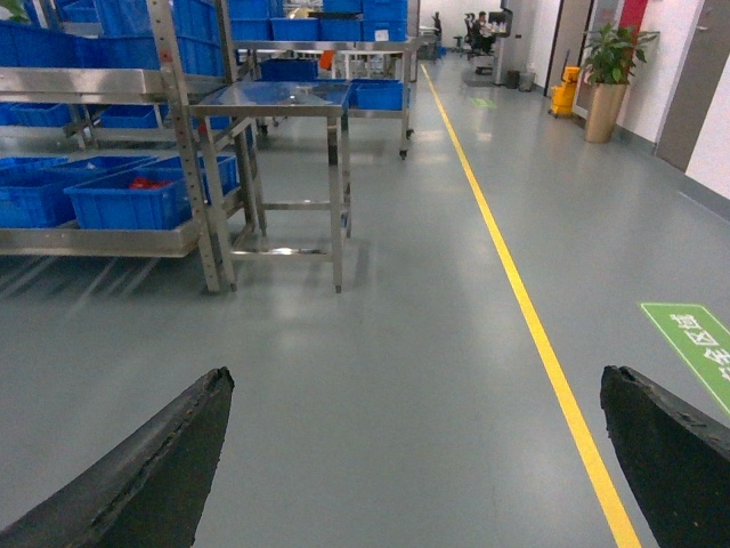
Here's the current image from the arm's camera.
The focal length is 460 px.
- depth check: the point at column 649, row 408 vs the point at column 104, row 40, which is farther
- the point at column 104, row 40
- depth check: the point at column 692, row 490 vs the point at column 188, row 78, which is farther
- the point at column 188, row 78
- depth check: the point at column 164, row 508 vs the point at column 229, row 72, which is farther
- the point at column 229, row 72
- Tell me the distance between the point at column 164, row 508 and the point at column 104, row 40. [m] A rough figure will do.
- 2.2 meters
- How far apart, point to point, are the point at column 649, row 408 and the point at column 86, row 58 (m)? A rough figure will do.
- 2.4 meters
- Give the depth of the point at column 86, row 58 relative to the camera. [m] A rough figure will do.
- 1.9 meters
